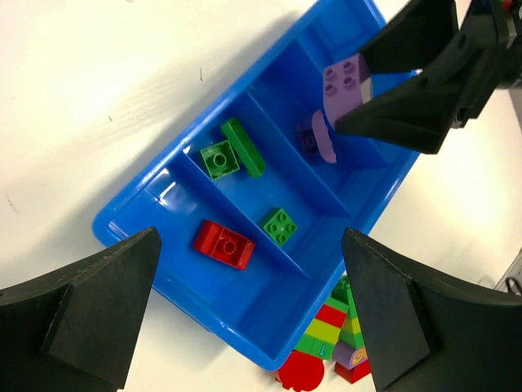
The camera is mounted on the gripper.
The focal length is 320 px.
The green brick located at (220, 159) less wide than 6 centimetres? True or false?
True.
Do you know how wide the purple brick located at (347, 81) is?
4.3 centimetres.
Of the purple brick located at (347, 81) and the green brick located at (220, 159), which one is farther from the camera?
The green brick.
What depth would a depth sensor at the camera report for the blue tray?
33.8 centimetres.
